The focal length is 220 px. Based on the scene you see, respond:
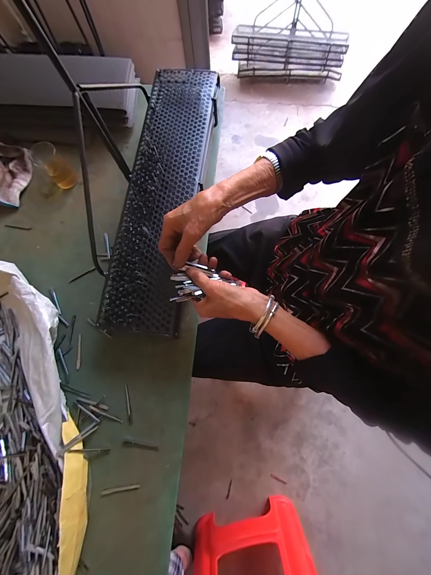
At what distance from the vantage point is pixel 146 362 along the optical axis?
17.09 inches

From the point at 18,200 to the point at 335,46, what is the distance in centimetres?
165.5

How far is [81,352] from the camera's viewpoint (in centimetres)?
43.7

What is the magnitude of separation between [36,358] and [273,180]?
51.3 cm

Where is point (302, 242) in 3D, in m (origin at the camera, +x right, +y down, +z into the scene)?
(0.163, -0.084, 0.410)

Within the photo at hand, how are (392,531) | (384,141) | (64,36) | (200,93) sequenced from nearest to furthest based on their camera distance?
(384,141), (200,93), (392,531), (64,36)

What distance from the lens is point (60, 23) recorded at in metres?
0.92

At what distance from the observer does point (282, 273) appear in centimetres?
42.2

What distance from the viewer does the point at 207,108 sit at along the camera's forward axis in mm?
476

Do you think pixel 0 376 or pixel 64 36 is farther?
pixel 64 36

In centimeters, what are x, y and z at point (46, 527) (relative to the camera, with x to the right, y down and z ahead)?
(-26.3, 37.3, 34.2)

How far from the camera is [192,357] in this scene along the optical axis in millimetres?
445

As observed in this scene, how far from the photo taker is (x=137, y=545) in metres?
0.36

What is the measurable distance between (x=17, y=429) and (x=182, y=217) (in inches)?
18.94

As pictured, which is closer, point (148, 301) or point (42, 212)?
point (148, 301)

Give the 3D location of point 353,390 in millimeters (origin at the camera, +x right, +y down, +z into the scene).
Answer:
(185, 138, 294)

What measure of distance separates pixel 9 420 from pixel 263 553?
1.10m

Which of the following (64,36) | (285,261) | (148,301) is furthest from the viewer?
(64,36)

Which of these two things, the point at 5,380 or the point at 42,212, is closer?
the point at 5,380

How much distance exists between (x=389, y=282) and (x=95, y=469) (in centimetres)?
52.7

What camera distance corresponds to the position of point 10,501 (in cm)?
37.4

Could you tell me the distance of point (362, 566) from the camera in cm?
84.1

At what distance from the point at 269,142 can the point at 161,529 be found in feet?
5.44
